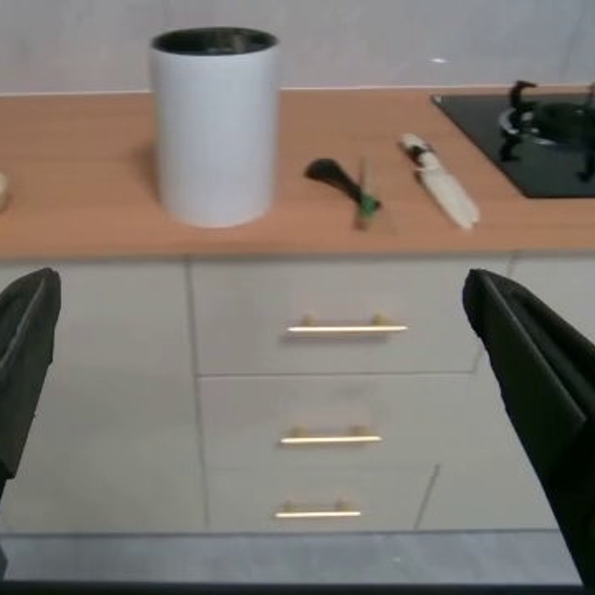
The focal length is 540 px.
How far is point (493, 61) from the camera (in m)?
1.02
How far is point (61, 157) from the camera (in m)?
0.79
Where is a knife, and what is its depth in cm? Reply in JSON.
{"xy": [438, 179], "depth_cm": 68.3}
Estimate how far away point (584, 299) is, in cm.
67.3
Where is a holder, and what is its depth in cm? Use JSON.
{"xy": [215, 123], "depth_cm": 54.1}
